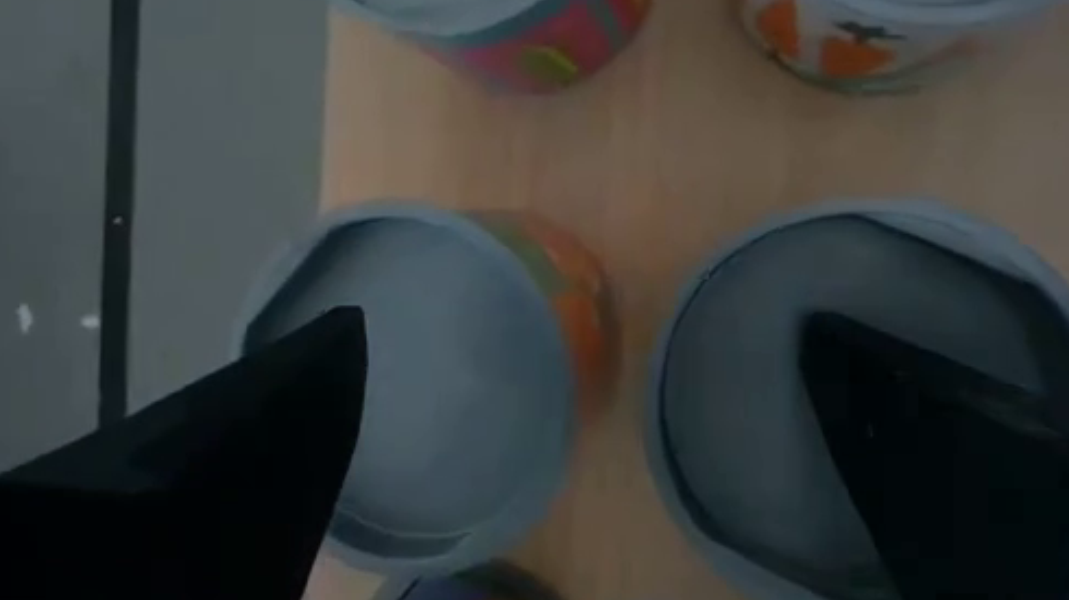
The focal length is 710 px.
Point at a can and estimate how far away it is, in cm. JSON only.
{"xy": [478, 291], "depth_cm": 11.1}
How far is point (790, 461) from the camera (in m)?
0.102
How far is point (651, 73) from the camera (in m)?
0.158
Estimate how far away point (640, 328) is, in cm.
15.9
